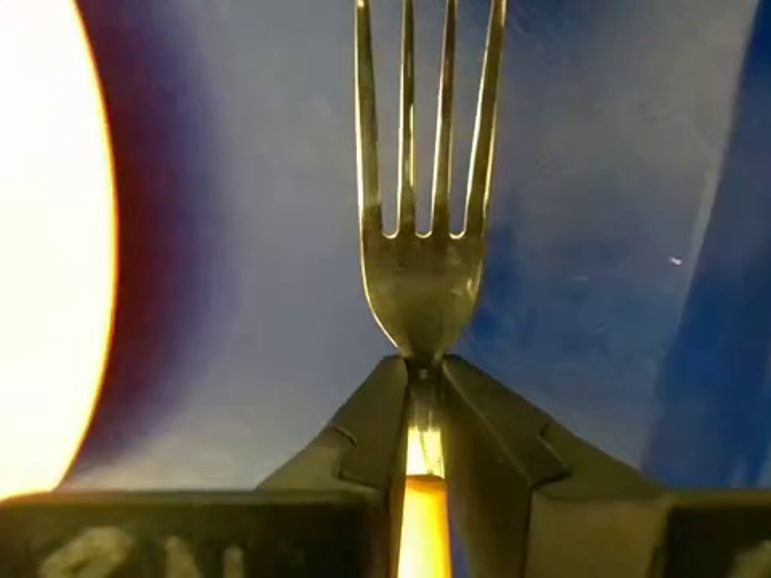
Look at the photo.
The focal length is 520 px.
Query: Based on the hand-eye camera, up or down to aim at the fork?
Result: up
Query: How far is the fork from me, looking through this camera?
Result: 3.9 inches
